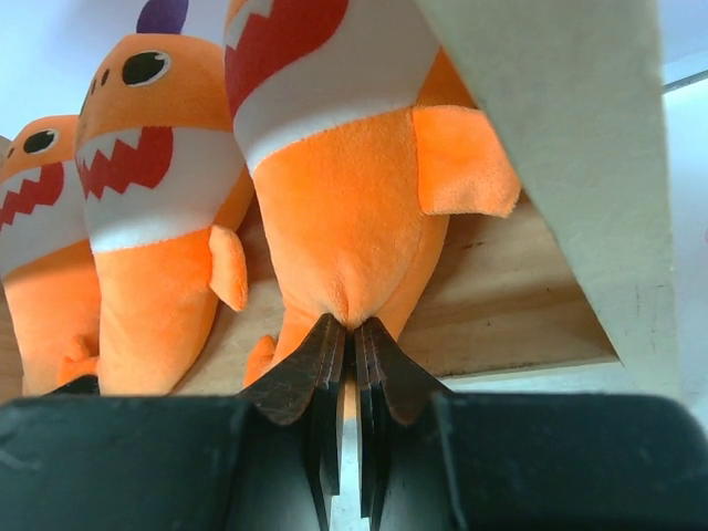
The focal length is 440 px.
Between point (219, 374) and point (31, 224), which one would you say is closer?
point (219, 374)

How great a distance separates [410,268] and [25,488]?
112 millimetres

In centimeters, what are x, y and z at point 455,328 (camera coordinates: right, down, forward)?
(3.9, 2.4, 16.4)

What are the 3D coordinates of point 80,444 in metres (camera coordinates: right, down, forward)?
(-0.019, 0.013, 0.031)

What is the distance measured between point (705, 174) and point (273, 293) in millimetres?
330

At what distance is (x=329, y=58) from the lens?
0.420 feet

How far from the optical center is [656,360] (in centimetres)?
12.9

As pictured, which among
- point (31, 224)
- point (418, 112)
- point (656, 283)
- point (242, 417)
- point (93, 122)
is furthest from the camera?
point (31, 224)

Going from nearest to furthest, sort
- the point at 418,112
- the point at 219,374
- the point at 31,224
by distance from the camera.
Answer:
the point at 418,112 < the point at 219,374 < the point at 31,224

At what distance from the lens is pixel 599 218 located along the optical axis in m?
0.07

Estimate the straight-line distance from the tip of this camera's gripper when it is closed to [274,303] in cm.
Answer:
8.3

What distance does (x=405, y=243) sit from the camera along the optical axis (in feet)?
0.42

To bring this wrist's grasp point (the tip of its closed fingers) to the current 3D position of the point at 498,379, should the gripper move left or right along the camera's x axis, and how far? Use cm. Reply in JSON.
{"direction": "right", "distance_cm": 5.4}

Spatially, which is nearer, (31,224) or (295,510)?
(295,510)

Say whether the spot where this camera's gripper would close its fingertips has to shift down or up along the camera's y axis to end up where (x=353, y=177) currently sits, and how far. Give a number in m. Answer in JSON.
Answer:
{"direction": "up", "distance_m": 0.044}

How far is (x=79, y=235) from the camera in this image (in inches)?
10.27

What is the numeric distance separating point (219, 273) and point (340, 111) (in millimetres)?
110

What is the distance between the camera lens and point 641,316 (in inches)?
3.90

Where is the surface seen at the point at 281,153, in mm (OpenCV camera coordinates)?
(-22, -35, 138)

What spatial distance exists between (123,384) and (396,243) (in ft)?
0.58

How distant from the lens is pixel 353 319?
0.13 m

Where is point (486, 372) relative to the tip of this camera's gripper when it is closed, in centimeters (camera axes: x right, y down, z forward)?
(5.0, 1.9, 0.3)

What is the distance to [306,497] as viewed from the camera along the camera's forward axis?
6.3cm

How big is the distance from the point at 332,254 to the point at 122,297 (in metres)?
0.13

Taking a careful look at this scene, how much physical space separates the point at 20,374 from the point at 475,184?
13.65 inches

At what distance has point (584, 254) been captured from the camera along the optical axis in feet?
0.25

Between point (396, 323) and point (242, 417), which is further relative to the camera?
point (396, 323)
